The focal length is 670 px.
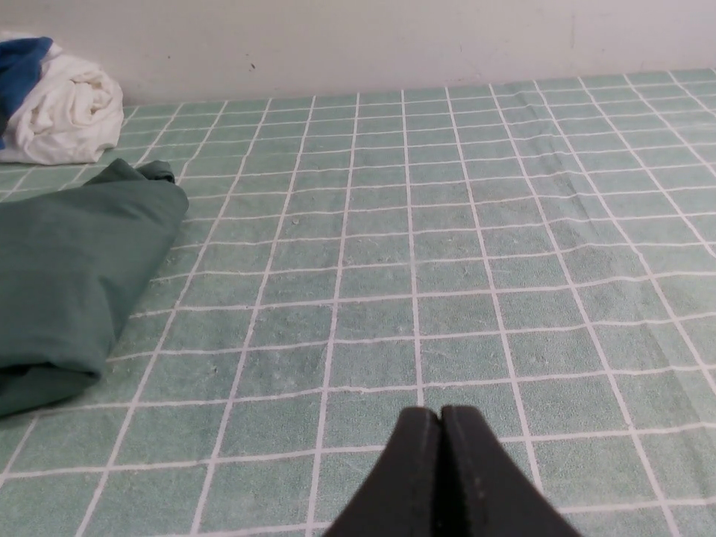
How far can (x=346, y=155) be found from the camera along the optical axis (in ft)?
1.98

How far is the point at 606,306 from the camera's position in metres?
0.38

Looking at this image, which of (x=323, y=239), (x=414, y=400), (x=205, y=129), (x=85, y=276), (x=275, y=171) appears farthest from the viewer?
(x=205, y=129)

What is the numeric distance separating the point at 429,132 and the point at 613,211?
0.21 metres

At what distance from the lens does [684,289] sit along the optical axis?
0.39 m

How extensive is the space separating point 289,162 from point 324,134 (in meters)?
0.07

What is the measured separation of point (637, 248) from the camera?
0.43m

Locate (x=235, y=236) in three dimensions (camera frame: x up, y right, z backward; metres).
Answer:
(0.023, -0.087, -0.494)

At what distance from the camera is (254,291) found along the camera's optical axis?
0.43m

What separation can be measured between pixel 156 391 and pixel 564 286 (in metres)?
0.24

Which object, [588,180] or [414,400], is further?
[588,180]

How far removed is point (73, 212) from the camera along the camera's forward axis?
45.2 centimetres

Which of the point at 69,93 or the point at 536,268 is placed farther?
the point at 69,93

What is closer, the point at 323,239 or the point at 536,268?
the point at 536,268

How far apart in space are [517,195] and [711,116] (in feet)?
0.81

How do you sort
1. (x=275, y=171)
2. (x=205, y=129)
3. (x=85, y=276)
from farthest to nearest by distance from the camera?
(x=205, y=129)
(x=275, y=171)
(x=85, y=276)

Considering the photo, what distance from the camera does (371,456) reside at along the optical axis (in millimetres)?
305

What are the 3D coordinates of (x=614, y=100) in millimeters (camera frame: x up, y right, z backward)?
(170, 258, -667)

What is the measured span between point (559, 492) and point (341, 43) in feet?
1.86

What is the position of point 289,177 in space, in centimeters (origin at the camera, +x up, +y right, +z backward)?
(7.6, -5.7, -57.3)

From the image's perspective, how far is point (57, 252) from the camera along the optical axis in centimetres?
40.2

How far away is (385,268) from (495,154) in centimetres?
20.1

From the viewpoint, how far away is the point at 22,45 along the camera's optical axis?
0.71 meters
